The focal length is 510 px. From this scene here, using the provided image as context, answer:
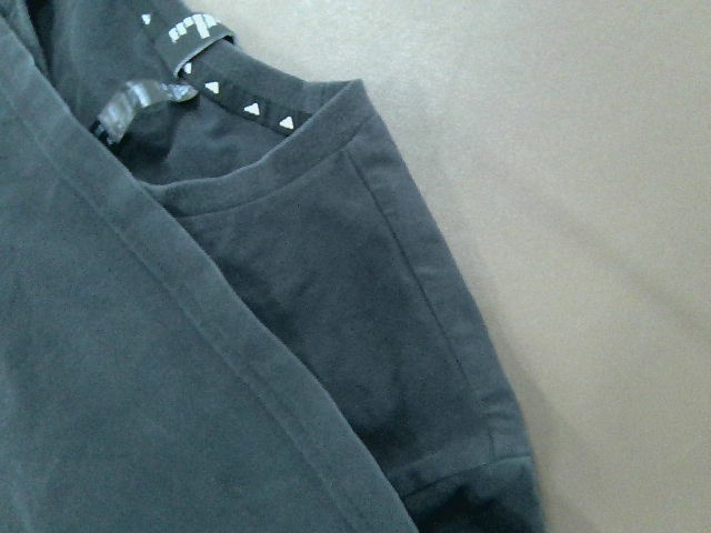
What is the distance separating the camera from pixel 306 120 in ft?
0.683

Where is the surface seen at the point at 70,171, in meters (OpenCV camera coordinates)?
(-0.132, -0.043, 0.236)

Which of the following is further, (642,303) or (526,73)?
(526,73)

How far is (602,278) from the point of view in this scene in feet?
0.575

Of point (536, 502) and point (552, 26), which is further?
point (552, 26)

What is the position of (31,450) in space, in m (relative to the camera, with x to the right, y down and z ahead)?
(-0.137, 0.078, 0.216)

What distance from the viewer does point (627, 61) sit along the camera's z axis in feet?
0.603

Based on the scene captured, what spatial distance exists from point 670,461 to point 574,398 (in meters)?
0.033

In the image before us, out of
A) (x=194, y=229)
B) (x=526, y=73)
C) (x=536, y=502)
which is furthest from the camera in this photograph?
(x=194, y=229)

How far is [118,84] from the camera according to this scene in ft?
0.779

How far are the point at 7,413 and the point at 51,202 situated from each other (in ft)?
0.313

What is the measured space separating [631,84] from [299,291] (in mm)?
143

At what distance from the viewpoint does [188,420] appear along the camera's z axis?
0.202 metres

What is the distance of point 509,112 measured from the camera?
7.54 inches

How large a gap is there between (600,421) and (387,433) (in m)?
0.071

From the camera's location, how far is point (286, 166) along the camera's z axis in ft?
0.669

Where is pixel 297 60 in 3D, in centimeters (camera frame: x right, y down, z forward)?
(-2.5, -8.7, 21.7)

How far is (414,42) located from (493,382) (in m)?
0.134

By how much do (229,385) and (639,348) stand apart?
148mm

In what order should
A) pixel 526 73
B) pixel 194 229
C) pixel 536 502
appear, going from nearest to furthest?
1. pixel 536 502
2. pixel 526 73
3. pixel 194 229

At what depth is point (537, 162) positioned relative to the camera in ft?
0.611

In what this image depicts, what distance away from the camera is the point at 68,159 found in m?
0.238
